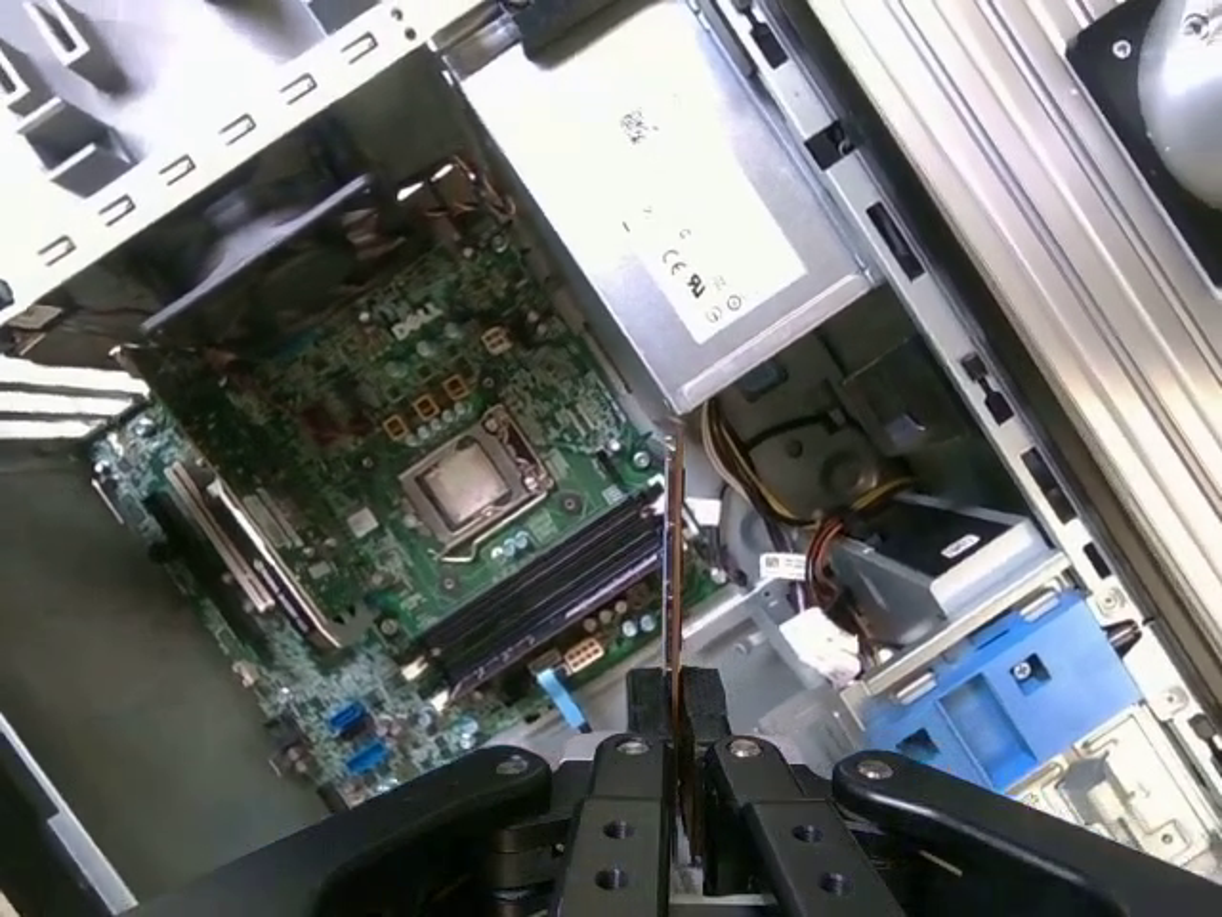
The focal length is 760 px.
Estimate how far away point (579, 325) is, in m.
0.39
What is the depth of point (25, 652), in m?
0.29
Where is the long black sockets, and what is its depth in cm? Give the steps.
Location: (541, 591)
Edge pixels: (523, 570), (562, 629)
Apparent size = √((562 - 523)² + (629 - 570)²) = 71 px
Actual size ≈ 3.7 cm
Depth = focal length · actual size / apparent size = 760 · 3.7 / 71 = 39.6 cm
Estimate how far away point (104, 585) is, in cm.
35.0
